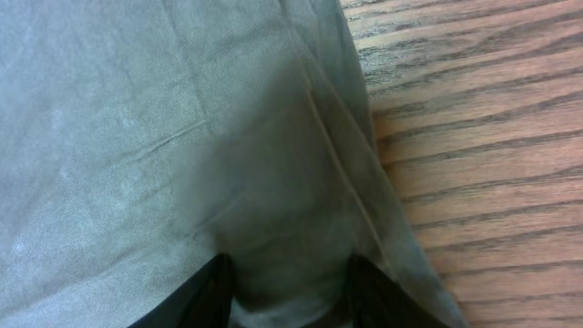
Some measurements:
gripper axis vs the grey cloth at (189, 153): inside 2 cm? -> No.
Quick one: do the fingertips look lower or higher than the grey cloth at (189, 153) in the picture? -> Lower.
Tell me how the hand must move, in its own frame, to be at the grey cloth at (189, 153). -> 3.2 cm to the left, 3.4 cm up, 1.6 cm forward.
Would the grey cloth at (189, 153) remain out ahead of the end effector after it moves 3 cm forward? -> No.
